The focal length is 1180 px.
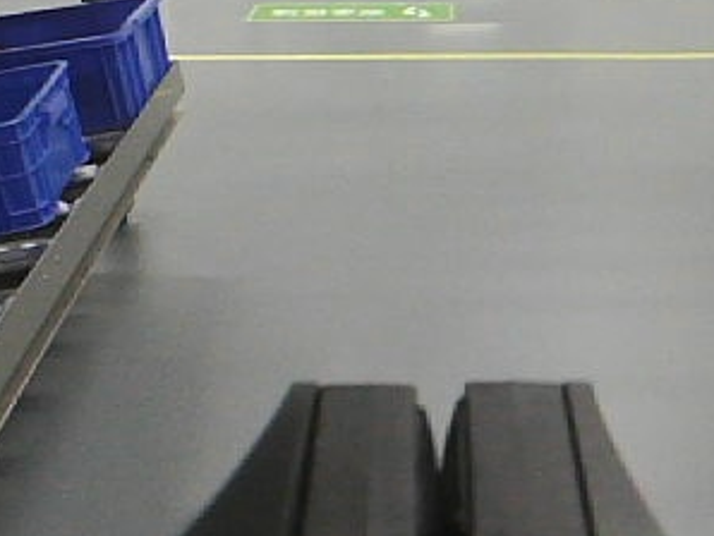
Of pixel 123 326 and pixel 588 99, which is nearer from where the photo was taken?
pixel 123 326

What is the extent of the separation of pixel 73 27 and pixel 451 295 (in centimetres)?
86.9

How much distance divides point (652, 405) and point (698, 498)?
0.740 feet

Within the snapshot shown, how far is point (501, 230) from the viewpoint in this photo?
2.43 metres

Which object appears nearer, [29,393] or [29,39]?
[29,393]

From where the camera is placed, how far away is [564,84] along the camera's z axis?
329.9 centimetres

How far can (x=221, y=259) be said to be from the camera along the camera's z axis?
2358mm

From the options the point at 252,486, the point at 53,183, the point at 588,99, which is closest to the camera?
the point at 252,486

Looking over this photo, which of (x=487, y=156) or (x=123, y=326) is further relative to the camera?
(x=487, y=156)

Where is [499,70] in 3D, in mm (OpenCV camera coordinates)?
(433, -593, 3471)

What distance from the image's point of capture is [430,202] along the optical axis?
8.458 feet

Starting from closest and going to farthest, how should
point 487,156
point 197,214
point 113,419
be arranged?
point 113,419, point 197,214, point 487,156

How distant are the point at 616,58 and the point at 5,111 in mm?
2218

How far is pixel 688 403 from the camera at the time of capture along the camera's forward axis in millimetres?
1838

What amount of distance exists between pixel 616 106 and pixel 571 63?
41.8cm

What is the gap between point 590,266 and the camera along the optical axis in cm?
226.7

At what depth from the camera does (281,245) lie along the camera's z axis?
241.7 centimetres

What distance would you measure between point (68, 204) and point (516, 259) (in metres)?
0.94

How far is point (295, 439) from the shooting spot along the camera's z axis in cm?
10.7

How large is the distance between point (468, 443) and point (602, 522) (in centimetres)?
1.4

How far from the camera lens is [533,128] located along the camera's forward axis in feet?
9.81

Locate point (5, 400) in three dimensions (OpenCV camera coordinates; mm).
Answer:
(-387, 145, 1354)

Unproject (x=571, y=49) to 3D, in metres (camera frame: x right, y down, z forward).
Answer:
(0.685, -0.692, 3.635)
